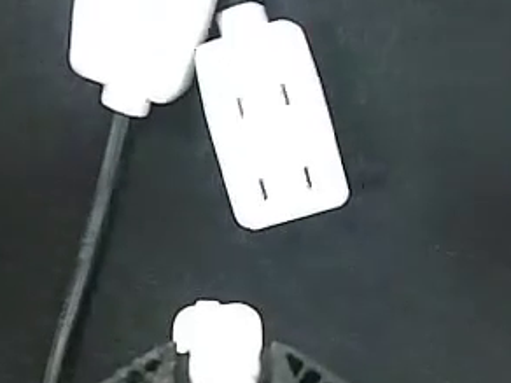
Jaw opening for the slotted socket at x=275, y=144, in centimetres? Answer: 3.2
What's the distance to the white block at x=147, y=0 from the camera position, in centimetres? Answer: 19.9
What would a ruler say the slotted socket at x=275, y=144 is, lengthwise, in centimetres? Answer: 5.7
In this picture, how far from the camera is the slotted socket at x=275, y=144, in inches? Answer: 8.2
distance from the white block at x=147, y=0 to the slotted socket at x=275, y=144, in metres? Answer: 0.048
